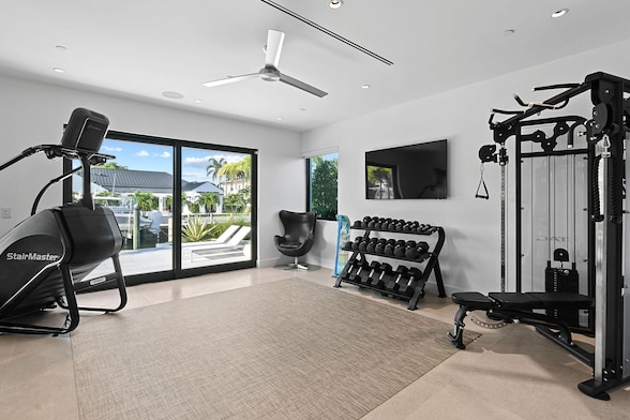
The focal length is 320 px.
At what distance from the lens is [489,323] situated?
3246mm

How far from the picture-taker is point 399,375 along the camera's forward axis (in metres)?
2.30

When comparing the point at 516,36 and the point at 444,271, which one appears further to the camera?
the point at 444,271

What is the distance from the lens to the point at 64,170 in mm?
4190

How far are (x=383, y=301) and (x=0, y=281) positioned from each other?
3.96 m

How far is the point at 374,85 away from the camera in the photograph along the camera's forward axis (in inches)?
160

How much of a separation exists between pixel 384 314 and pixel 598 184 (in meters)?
2.24

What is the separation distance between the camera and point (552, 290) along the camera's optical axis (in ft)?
10.5

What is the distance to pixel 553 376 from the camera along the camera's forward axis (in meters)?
2.29

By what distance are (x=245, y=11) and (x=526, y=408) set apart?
3.41 meters

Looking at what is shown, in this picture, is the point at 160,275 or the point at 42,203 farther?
the point at 160,275

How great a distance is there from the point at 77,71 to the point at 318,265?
15.6 ft

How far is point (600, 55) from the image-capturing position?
122 inches

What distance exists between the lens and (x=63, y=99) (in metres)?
4.16

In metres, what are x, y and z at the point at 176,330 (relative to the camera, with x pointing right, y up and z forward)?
(-1.35, -1.18, 3.08)

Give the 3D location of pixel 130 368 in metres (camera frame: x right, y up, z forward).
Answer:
(-1.40, -1.20, 2.39)

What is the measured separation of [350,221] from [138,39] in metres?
4.02

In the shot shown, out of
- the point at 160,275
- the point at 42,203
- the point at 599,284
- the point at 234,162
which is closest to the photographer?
the point at 599,284

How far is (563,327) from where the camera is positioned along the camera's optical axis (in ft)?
8.87

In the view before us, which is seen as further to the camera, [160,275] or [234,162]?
[234,162]

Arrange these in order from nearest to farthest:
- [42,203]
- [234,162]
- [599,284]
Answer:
[599,284] < [42,203] < [234,162]

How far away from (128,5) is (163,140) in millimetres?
2789

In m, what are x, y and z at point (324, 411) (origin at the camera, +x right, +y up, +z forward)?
(0.06, -1.22, 1.91)
